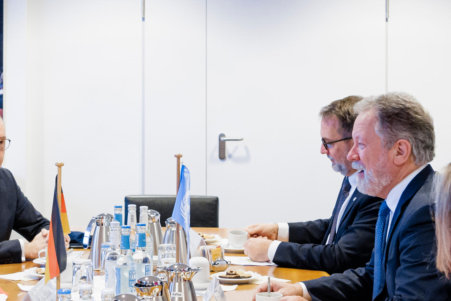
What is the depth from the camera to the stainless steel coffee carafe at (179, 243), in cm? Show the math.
Edges: (173, 220), (177, 263)
True span across the line of sight ≈ 16.3 cm
Span in pixels = √((177 - 173)² + (263 - 220)²) = 43 px
Focal length ≈ 900 px
Depth = focal length · true span / span in pixels = 900 · 16.3 / 43 = 341.2 cm
